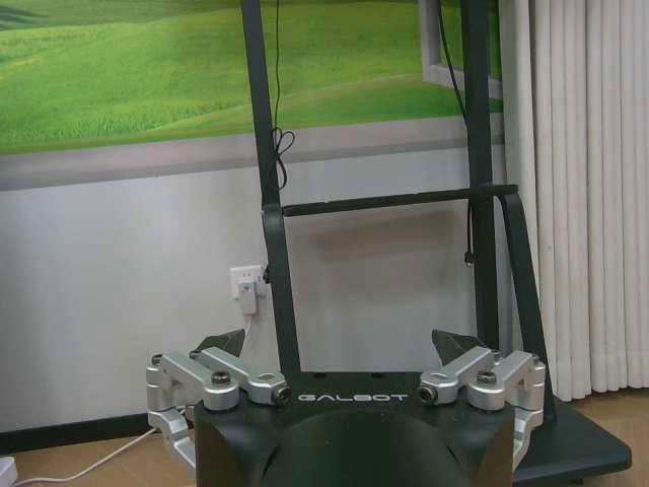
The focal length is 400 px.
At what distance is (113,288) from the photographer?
1.016 meters

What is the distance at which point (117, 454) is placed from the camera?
988 mm

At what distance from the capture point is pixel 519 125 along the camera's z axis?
946 mm

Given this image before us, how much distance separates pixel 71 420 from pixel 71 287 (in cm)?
36.4

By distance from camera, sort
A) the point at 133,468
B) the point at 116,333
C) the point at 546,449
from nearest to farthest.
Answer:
1. the point at 546,449
2. the point at 133,468
3. the point at 116,333

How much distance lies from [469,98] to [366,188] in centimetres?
32.5

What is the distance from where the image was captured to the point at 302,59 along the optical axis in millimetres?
990

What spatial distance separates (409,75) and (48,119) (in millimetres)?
901

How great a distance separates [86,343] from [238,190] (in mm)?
565

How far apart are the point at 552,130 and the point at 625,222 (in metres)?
0.299

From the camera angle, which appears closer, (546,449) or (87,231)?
(546,449)

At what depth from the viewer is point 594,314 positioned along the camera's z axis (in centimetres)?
99.1

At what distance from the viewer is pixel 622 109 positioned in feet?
3.073

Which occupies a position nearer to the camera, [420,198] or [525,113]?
[420,198]

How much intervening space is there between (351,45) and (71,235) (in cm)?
85.4

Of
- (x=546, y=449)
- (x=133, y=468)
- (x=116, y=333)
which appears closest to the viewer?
(x=546, y=449)

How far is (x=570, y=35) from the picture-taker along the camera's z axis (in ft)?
2.985

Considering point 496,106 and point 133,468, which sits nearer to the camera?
point 133,468

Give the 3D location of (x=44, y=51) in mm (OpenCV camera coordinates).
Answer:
(-652, -462, 931)

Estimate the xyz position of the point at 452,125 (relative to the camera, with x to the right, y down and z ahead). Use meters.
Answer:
(0.353, -0.321, 1.048)

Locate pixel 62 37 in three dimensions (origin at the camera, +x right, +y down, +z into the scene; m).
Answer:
(-0.609, -0.496, 0.931)

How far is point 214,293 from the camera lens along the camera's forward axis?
104.2cm

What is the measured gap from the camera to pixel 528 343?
0.827 meters
